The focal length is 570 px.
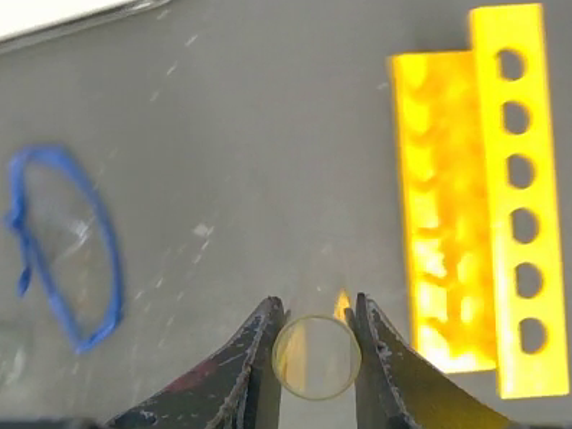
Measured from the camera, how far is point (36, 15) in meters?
0.435

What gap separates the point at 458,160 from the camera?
0.387m

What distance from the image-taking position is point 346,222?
0.415 metres

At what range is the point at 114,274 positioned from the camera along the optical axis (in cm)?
42.4

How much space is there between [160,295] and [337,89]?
0.200m

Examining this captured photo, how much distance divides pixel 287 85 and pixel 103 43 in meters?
0.141

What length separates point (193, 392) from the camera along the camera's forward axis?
0.281 feet

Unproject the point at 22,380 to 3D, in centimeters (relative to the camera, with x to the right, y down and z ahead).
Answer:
(-19.2, 12.2, 42.4)

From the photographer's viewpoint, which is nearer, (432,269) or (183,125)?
(432,269)

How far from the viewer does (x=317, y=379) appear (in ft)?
0.372

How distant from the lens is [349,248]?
414 millimetres

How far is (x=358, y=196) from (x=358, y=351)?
305mm

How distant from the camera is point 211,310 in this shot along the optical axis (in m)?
0.418

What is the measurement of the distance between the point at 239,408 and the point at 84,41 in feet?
1.359

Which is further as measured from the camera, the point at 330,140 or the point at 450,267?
the point at 330,140

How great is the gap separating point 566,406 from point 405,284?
0.151 metres

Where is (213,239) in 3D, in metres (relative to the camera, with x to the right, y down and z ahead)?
(-0.052, 0.019, 0.421)

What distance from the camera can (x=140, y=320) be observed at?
0.421 metres

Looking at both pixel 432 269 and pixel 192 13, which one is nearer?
pixel 432 269

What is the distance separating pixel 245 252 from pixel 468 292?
0.536ft

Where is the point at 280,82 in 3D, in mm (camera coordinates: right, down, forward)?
(-4, -98, 425)
